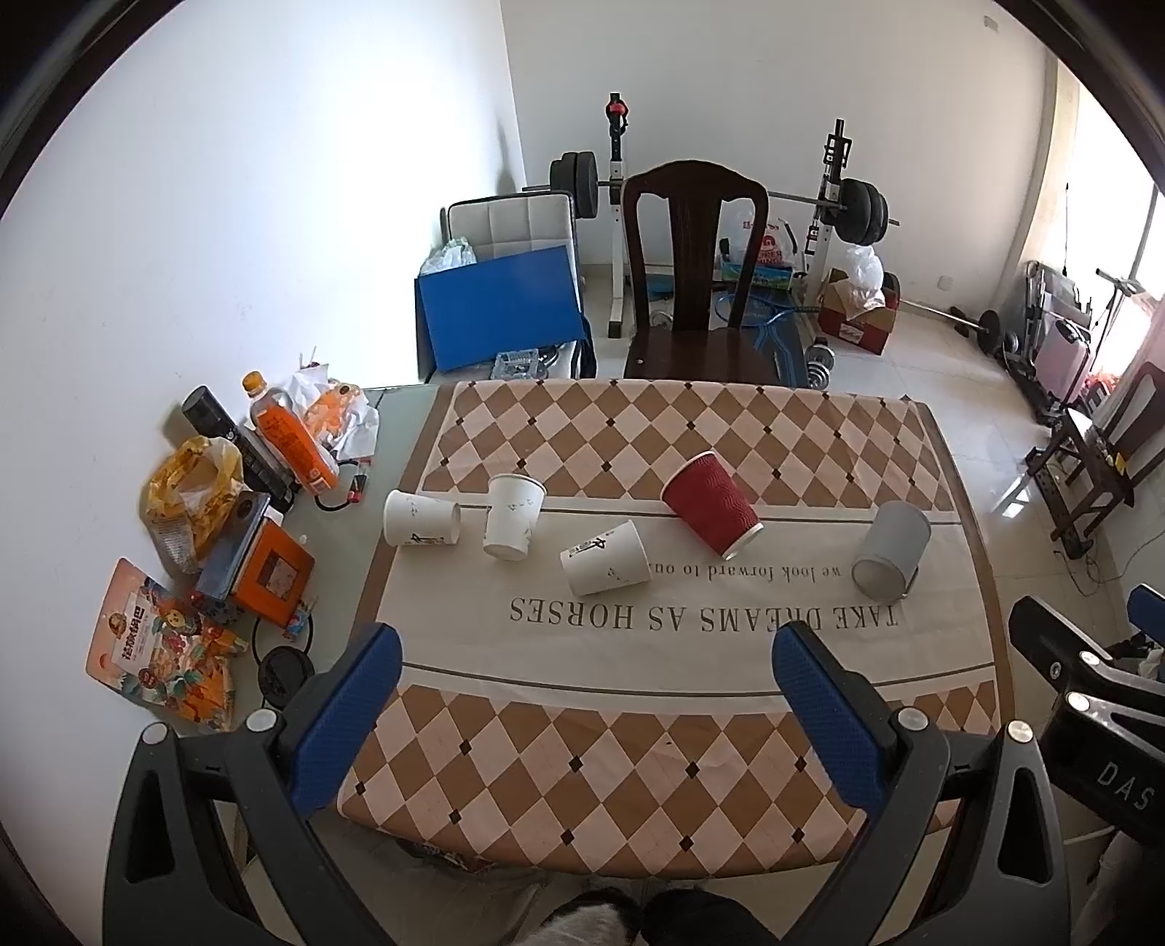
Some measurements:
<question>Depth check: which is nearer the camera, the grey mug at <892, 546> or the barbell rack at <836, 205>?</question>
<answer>grey mug</answer>
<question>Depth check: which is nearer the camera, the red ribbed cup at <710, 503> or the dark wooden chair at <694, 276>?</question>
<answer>red ribbed cup</answer>
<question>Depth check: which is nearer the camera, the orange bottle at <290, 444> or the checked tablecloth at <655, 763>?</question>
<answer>checked tablecloth</answer>
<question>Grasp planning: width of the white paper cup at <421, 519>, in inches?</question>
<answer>2.4</answer>
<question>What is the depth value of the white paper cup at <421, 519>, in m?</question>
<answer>0.533</answer>
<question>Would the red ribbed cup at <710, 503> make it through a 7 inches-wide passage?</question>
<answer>Yes</answer>
